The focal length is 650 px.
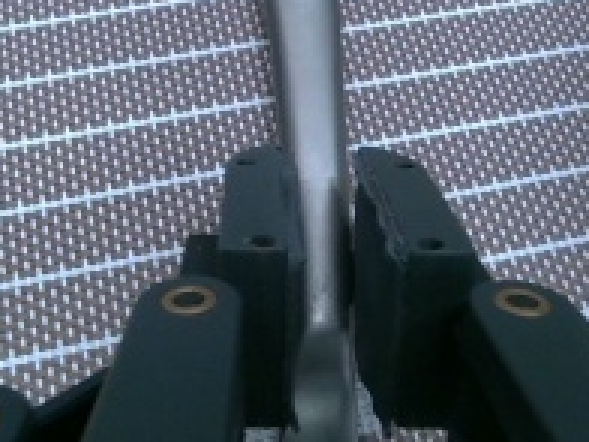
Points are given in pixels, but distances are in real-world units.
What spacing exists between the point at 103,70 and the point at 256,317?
68 millimetres

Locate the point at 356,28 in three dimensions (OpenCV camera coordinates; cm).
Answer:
(1.2, -3.9, 13.1)

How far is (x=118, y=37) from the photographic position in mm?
126

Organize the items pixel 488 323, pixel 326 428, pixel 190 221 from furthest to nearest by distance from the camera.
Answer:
pixel 190 221
pixel 326 428
pixel 488 323

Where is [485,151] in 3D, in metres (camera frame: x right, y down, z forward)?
(0.036, -0.013, 0.124)

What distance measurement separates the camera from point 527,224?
12.0 centimetres

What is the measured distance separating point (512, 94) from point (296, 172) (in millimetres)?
52

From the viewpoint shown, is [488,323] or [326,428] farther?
[326,428]

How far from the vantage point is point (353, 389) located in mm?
96

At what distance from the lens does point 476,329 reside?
7.0 centimetres

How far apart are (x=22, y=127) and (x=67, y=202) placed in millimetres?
18

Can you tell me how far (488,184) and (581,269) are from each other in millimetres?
22

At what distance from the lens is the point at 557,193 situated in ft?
0.400

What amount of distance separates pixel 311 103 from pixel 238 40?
2.8cm

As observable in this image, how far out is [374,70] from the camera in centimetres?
12.8

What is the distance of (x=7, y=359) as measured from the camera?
4.11 inches

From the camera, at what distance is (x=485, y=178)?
0.400 ft

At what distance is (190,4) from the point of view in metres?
0.130

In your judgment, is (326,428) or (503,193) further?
(503,193)

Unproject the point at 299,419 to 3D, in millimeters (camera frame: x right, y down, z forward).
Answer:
(1, 28, 93)

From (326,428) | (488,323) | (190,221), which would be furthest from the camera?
(190,221)

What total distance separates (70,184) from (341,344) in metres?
0.056

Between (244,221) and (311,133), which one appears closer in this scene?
(244,221)
